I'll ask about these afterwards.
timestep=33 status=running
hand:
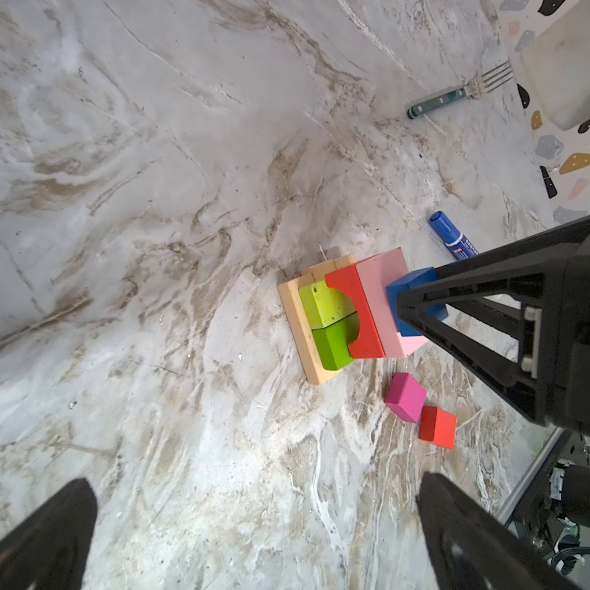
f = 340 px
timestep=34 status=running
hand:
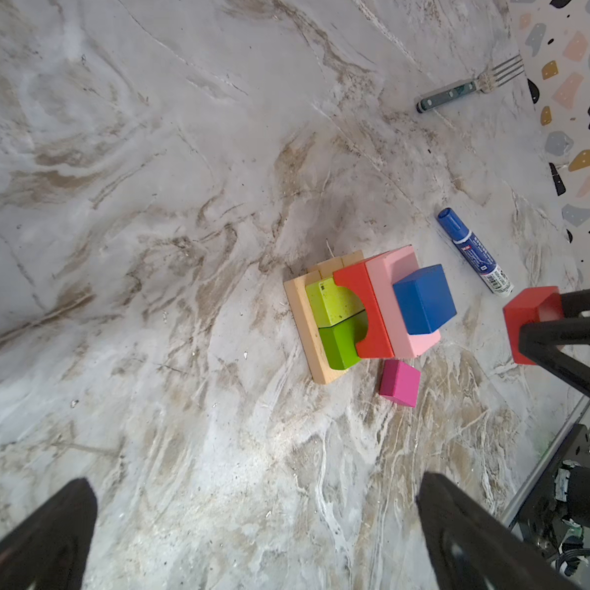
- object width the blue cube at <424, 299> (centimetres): 3.2
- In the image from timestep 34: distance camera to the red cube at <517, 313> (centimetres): 17.3
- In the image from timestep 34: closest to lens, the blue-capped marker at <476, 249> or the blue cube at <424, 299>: blue cube
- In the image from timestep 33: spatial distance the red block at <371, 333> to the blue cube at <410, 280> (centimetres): 4.1
